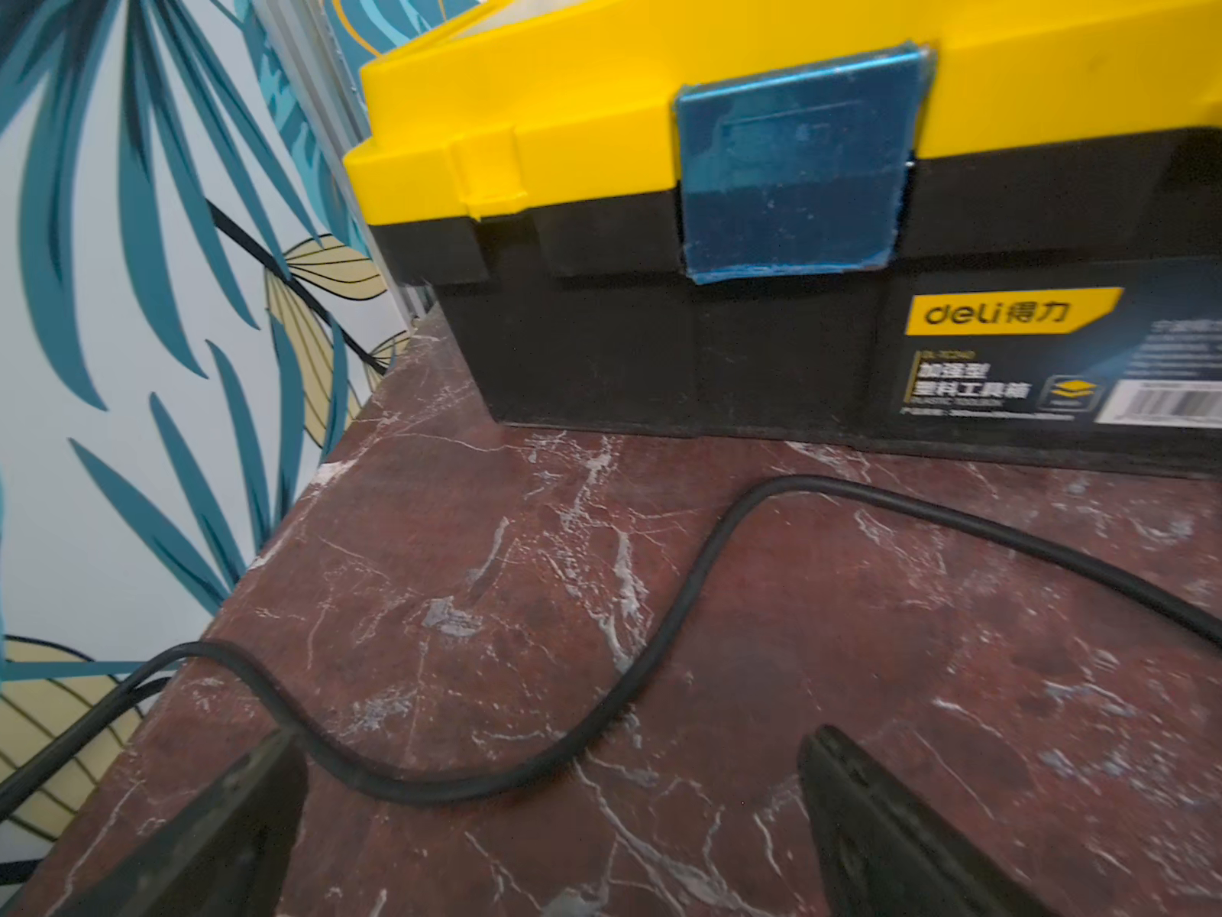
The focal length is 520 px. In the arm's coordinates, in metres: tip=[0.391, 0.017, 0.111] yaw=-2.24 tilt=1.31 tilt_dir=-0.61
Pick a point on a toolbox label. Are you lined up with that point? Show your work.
Toolbox label: pixel (1007, 310)
Spot straight below the gripper: (616, 875)
Error right in the picture ≈ 0.155 m
Error up in the picture ≈ 0.123 m
Picture right, in the arm's axes = (cos(yaw), sin(yaw)) = (cos(-2.24), sin(-2.24)) = (-0.620, -0.784)
Picture up, in the arm's axes = (-sin(yaw), cos(yaw)) = (0.784, -0.620)
Move = error right × picture right + error up × picture up = 0.155 × (-0.620, -0.784) + 0.123 × (0.784, -0.620) = (0.000, -0.198) m
Goal = tip + move = (0.391, 0.017) + (0.000, -0.198) = (0.391, -0.181) m
Length of the move = √(0.000² + (-0.198)²) = 0.198 m
Lined up (within 0.02 m)? 0.198 ≥ 0.02, so no
